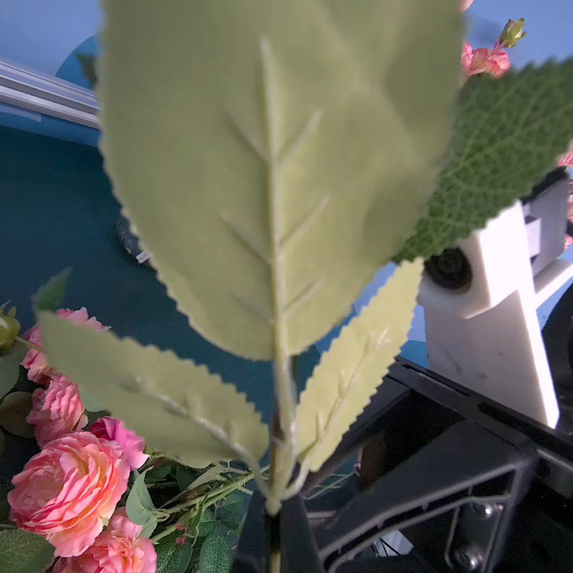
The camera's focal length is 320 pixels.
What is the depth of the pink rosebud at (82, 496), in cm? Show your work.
Actual size ≈ 6.5 cm
Edges: (31, 458), (110, 517)
Size in the image = √((110 − 31)² + (517 − 458)²) = 99 px
Depth = focal length × actual size / size in the image = 320 × 6.5 / 99 = 21.0 cm
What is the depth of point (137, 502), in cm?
25.0
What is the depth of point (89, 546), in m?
0.21
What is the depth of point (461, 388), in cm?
14.6
